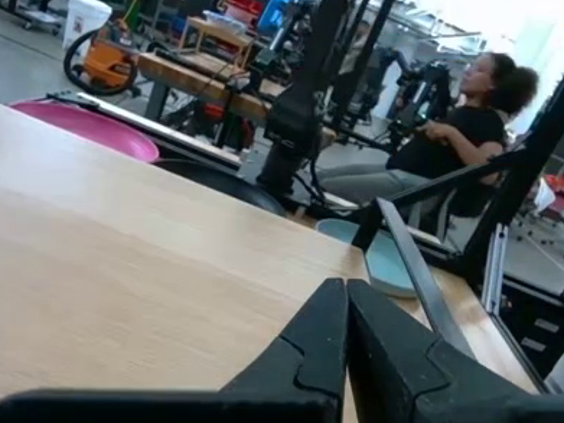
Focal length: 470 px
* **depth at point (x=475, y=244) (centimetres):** 82.0
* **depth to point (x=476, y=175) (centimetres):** 76.5
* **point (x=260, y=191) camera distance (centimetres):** 74.7
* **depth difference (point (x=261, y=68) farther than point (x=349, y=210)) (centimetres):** 112.1
